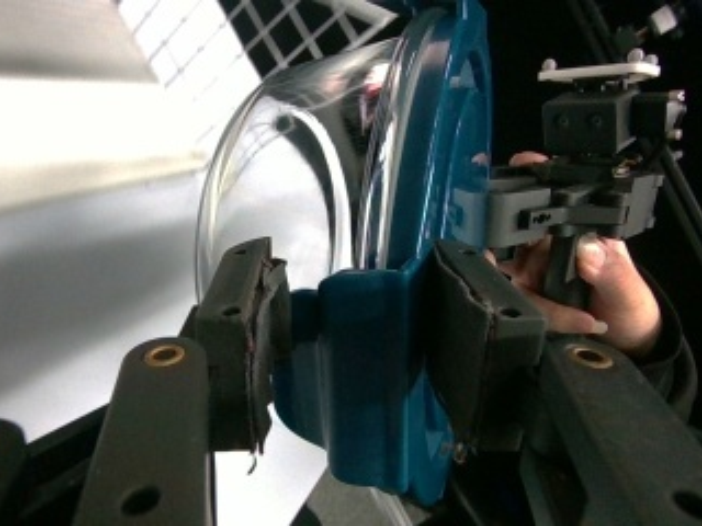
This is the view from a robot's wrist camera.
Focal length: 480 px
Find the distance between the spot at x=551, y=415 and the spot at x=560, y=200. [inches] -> 7.1 in
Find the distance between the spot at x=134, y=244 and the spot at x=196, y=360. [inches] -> 10.5 in
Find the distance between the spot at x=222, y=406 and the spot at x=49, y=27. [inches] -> 13.3 in
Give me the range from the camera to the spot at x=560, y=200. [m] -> 0.229 m
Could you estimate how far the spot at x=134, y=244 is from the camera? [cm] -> 30.4 cm
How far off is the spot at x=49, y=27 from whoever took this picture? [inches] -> 11.7 in
